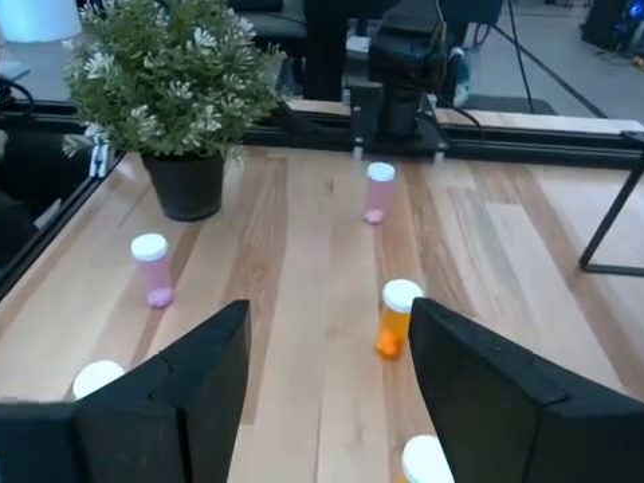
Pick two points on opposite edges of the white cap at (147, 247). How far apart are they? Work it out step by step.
Actual span ≈ 2.8 cm
Edge pixels: (130, 247), (167, 247)
Apparent span = 167 − 130 = 37 px
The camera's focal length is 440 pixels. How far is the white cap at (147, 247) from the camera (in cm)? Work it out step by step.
Depth = focal length × actual span ÷ apparent span = 440 × 2.8 ÷ 37 = 33.3 cm
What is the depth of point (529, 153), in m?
0.58
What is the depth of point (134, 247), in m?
0.33
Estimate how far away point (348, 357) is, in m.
0.33
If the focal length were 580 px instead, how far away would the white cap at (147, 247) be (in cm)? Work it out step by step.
Depth = focal length × actual span ÷ apparent span = 580 × 2.8 ÷ 37 = 43.9 cm
